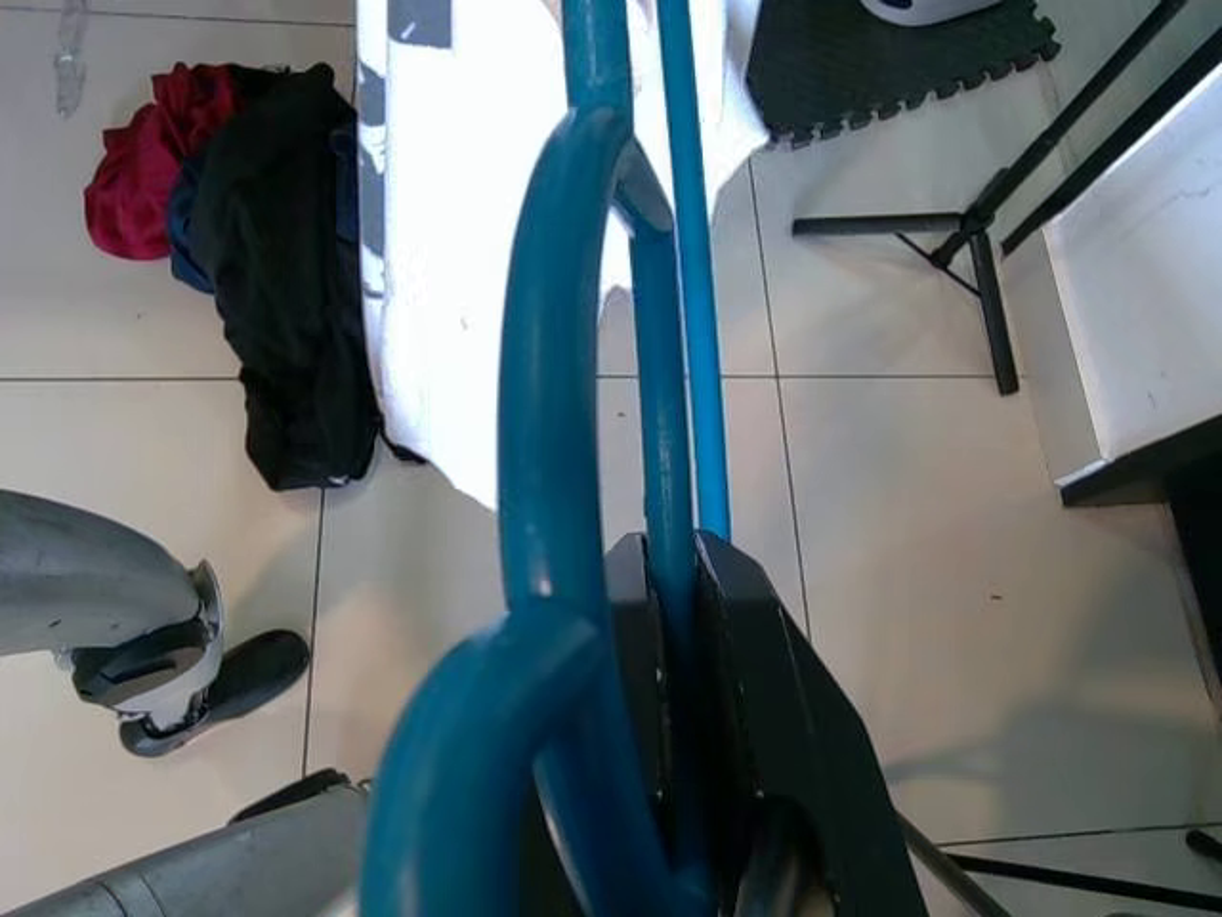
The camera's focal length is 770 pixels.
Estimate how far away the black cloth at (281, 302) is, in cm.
84.1
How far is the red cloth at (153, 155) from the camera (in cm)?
92.1
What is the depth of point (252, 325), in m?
0.856
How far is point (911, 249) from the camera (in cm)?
108.2
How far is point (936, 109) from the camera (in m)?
1.177
